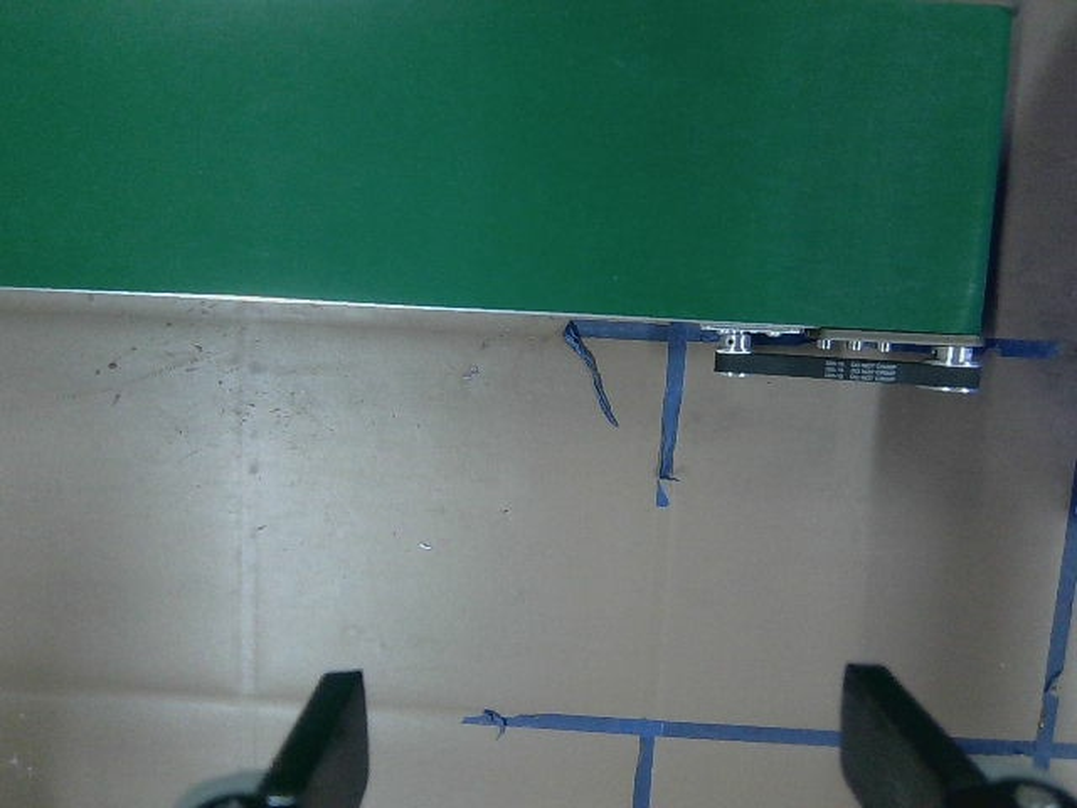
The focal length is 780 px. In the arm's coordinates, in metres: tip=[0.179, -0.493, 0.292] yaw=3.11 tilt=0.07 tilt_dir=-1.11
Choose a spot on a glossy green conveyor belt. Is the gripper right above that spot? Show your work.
Glossy green conveyor belt: at (768, 160)
Going straight down, the gripper lands at: (580, 475)
Error right in the image ≈ 0.091 m
Error up in the image ≈ 0.158 m
Image right, in the arm's axes = (cos(yaw), sin(yaw)) = (cos(3.11), sin(3.11)) = (-1.000, 0.032)
Image up, in the arm's axes = (-sin(yaw), cos(yaw)) = (-0.032, -1.000)
Move = error right × image right + error up × image up = 0.091 × (-1.000, 0.032) + 0.158 × (-0.032, -1.000) = (-0.096, -0.155) m
New position = tip + move = (0.179, -0.493) + (-0.096, -0.155) = (0.083, -0.648) m
Length of the move = √((-0.096)² + (-0.155)²) = 0.182 m
Lined up (within 0.02 m)? 0.182 ≥ 0.02, so no
